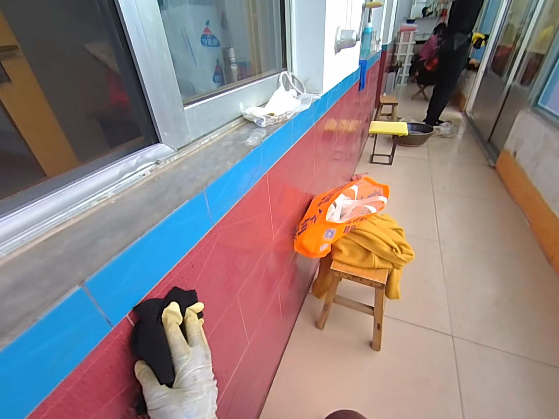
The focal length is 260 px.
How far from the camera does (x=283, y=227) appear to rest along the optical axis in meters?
0.79

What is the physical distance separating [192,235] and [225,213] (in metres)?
0.09

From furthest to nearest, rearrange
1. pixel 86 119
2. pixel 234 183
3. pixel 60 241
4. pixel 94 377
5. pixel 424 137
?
1. pixel 424 137
2. pixel 86 119
3. pixel 234 183
4. pixel 60 241
5. pixel 94 377

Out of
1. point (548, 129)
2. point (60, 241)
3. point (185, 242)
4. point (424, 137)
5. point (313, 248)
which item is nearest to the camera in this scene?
point (60, 241)

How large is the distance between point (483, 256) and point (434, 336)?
635 millimetres

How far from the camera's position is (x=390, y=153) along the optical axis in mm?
2392

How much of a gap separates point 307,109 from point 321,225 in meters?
0.34

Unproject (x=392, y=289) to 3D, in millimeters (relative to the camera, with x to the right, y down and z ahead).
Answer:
(401, 284, 924)

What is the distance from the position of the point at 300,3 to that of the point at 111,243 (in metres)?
0.89

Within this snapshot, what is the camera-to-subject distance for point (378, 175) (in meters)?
2.16

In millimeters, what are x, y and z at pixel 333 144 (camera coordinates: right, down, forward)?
(256, -308, 1247)

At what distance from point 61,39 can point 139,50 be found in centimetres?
125.6

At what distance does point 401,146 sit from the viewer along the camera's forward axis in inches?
97.35

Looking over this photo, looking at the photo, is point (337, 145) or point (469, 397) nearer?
point (469, 397)

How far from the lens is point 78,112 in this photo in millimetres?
1298

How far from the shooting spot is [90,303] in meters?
0.27

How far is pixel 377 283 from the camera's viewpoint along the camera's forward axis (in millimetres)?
795

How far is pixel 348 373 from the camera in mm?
935

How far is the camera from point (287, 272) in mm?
899

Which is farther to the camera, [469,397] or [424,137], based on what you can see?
[424,137]

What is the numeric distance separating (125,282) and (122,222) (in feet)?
0.27

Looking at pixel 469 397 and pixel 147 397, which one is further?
pixel 469 397

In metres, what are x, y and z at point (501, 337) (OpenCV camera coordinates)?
(0.853, 0.490, 1.002)
